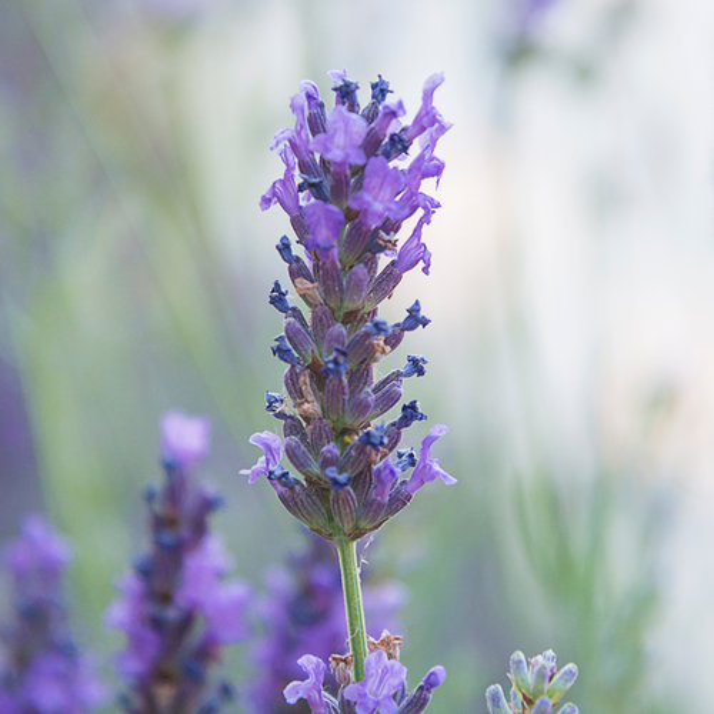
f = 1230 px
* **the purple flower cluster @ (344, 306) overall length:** 4.7 cm.
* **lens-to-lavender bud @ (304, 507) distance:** 12.6 cm.
